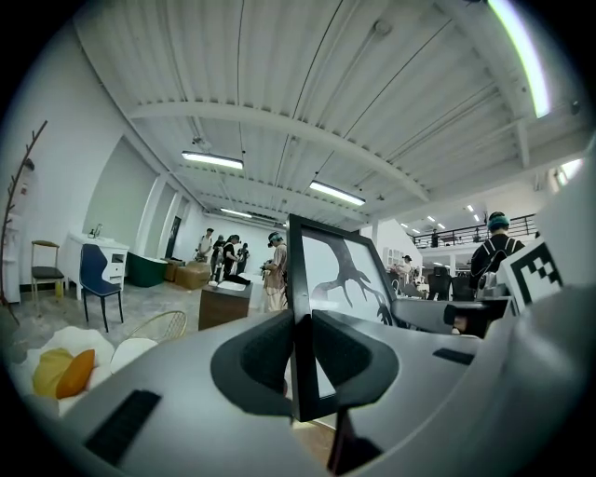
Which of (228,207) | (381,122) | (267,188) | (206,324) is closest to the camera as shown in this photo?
(206,324)

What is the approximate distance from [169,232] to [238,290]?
12.425 feet

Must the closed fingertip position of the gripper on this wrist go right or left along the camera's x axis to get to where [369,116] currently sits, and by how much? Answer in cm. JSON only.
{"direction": "right", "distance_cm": 78.1}

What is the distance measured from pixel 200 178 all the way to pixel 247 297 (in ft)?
11.29

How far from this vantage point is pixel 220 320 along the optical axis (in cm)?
112.2

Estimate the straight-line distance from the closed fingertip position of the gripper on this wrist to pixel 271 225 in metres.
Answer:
5.17

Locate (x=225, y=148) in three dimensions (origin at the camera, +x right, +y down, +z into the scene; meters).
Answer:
(-1.321, -1.642, 2.074)

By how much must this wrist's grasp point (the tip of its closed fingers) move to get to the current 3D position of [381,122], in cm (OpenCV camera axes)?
(94.0, -143.7, 110.9)

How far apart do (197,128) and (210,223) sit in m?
3.77

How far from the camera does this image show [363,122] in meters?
1.30

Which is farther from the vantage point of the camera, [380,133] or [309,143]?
[309,143]

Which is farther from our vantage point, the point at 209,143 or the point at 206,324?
the point at 209,143

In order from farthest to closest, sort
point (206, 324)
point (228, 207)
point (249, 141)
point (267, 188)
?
point (228, 207)
point (267, 188)
point (249, 141)
point (206, 324)

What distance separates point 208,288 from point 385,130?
264.6cm

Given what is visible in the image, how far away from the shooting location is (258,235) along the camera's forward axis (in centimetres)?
509.0

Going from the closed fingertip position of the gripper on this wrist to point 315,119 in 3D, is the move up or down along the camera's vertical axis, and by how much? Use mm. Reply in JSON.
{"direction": "up", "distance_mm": 1543}

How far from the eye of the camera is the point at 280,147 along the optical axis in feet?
6.52

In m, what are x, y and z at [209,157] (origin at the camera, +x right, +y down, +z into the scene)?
(-1.486, -1.355, 1.871)

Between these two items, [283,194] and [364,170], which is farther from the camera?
[283,194]

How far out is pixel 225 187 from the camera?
11.664ft

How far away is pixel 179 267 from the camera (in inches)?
114.83

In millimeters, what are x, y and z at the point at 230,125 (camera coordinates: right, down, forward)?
(-1006, -1671, 1575)

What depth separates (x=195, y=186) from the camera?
3692mm

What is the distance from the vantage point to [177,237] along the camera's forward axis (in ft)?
12.48

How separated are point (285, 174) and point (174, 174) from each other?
2.95m

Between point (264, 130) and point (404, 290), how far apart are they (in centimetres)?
384.7

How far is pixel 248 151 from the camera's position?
2.14 metres
